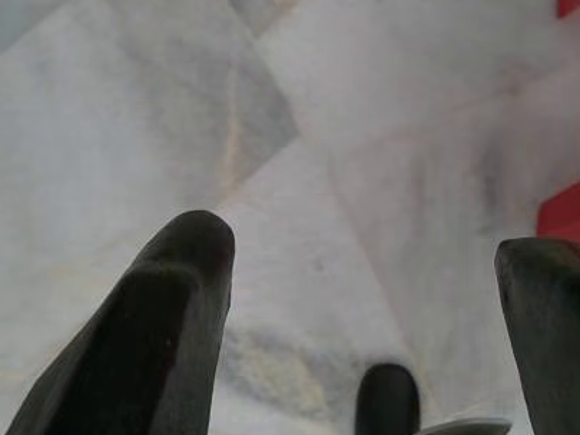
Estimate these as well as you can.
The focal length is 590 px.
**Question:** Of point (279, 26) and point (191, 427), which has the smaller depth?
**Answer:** point (191, 427)

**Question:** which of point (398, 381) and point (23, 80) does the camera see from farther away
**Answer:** point (23, 80)

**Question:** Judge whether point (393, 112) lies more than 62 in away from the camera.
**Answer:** no

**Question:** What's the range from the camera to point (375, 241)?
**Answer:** approx. 26.0 in

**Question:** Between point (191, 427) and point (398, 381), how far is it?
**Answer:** approx. 23.1 in

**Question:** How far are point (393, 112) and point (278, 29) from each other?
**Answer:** approx. 6.8 in

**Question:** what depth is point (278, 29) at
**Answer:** approx. 27.8 in

